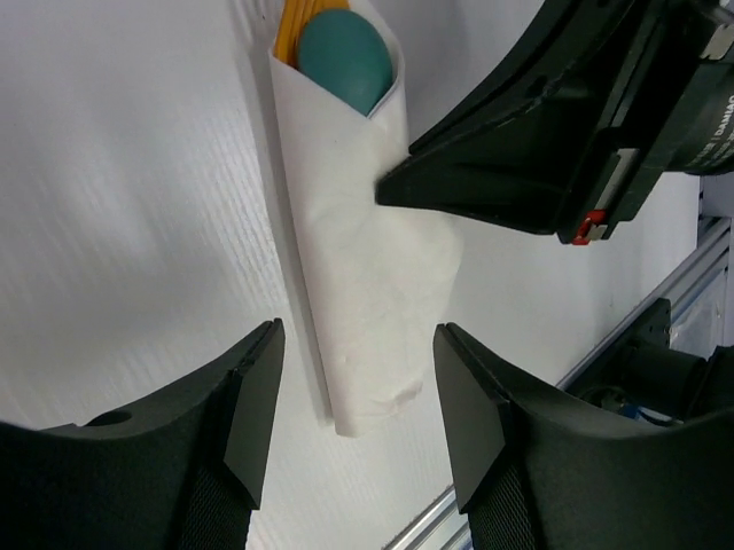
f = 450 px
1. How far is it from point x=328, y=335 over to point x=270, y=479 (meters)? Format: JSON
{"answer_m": 0.081}
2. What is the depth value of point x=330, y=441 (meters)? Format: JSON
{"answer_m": 0.246}
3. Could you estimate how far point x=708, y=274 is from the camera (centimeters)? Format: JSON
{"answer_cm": 57.7}
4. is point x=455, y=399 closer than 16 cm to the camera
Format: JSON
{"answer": true}
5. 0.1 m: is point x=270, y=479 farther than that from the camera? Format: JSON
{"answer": true}
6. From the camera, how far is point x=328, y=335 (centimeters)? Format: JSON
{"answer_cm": 21.9}
